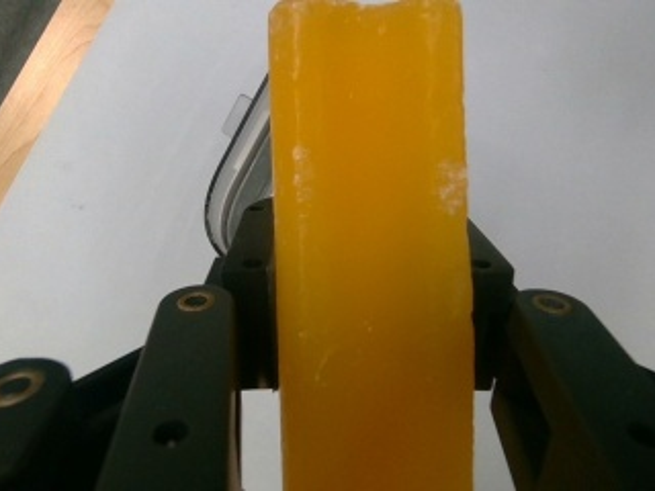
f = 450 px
Which is further into the scene, the spot at pixel column 500, row 105 or the soap-like block at column 373, row 254?
Answer:
The spot at pixel column 500, row 105.
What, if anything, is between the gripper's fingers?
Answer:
A yellow-orange block
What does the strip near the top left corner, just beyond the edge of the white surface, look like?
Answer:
Light brown wood
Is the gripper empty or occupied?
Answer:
Occupied
